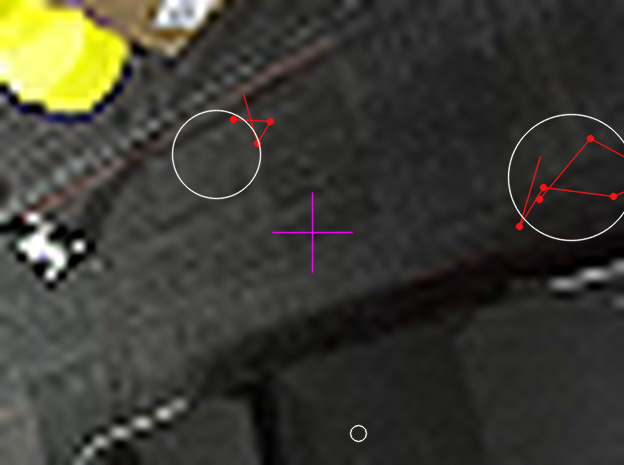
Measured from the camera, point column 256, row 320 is 1036mm away.
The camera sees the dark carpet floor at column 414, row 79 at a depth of 970mm.
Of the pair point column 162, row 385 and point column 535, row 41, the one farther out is point column 162, row 385.
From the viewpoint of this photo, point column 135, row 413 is 1110mm away.
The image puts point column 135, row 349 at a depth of 1121mm.
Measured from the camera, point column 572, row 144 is 890mm away.
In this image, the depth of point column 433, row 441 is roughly 671mm.
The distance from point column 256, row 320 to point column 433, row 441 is 405mm.
